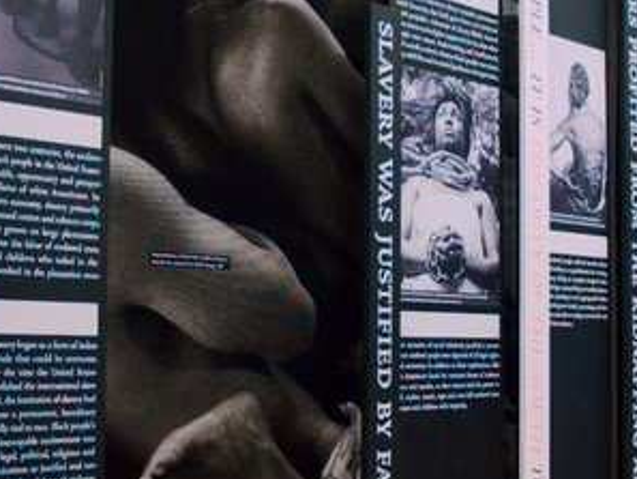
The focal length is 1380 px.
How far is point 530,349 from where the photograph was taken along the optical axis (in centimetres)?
495

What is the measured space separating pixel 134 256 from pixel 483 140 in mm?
1651

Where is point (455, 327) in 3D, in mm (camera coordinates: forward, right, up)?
(4614, 459, -294)

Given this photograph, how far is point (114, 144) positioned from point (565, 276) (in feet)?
7.31

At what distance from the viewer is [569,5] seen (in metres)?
5.36

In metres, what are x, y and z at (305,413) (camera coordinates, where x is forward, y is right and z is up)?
(4.11, -0.04, -0.52)

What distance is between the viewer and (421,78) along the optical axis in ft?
14.9

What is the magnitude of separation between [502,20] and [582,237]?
90 cm

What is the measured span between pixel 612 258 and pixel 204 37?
2.37 metres

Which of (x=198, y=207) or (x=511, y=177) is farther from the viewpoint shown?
(x=511, y=177)

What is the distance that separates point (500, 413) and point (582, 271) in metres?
0.79

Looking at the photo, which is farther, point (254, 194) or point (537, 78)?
point (537, 78)

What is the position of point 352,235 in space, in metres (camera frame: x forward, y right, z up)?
(4.33, 0.11, 0.01)

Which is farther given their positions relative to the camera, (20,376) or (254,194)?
(254,194)

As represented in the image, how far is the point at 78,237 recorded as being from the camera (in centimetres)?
338

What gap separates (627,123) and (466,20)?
1.15 meters

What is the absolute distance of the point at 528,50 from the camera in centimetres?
507

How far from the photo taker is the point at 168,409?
3.69 metres

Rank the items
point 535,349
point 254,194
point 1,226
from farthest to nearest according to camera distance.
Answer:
point 535,349 > point 254,194 > point 1,226

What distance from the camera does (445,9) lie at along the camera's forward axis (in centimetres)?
466

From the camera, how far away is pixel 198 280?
377cm

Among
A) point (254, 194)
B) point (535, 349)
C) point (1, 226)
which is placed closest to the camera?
point (1, 226)

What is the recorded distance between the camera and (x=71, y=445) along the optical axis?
333 centimetres
